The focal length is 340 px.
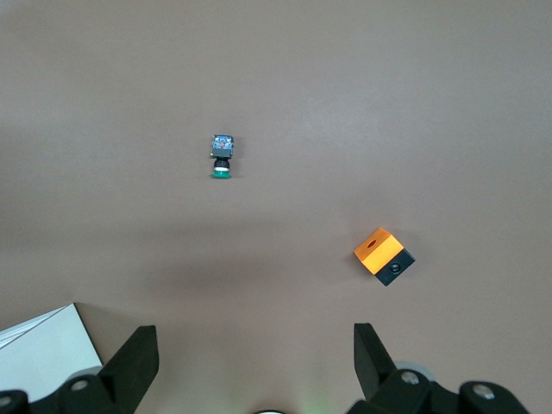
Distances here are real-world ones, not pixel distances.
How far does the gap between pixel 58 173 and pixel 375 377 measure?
742 millimetres

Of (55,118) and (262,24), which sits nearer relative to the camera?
(262,24)

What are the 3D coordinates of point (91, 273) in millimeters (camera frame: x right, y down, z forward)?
(-391, 138, 696)

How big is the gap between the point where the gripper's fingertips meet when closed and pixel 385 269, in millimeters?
475

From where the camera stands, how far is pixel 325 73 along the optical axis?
2.040ft

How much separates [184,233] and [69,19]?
1.507ft

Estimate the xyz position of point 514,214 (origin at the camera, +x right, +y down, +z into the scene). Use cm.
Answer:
(46.1, 1.2, 64.4)

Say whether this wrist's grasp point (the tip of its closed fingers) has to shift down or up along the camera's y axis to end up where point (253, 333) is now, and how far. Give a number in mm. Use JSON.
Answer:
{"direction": "down", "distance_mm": 204}

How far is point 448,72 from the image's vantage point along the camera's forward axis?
612 mm

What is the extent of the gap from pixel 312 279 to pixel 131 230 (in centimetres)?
38.3

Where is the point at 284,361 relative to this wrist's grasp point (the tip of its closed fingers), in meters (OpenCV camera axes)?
(0.024, 0.267, 0.545)

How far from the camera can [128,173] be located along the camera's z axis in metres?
0.664

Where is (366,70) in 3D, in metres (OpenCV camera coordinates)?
(0.165, -0.257, 0.618)

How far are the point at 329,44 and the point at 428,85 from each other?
199 mm

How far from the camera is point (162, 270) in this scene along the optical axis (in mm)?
689

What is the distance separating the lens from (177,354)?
716 millimetres

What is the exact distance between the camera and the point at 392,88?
0.621 metres

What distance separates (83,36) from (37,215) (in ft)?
1.205

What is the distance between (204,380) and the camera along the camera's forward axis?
722mm

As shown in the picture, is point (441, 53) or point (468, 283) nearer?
point (441, 53)

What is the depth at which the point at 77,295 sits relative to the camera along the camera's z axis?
0.704 m

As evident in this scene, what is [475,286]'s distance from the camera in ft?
2.194

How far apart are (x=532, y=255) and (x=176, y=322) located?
2.415ft

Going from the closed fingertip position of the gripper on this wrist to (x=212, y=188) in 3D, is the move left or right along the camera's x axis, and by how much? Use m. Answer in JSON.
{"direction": "left", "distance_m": 0.119}

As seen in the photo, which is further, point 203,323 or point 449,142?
point 203,323
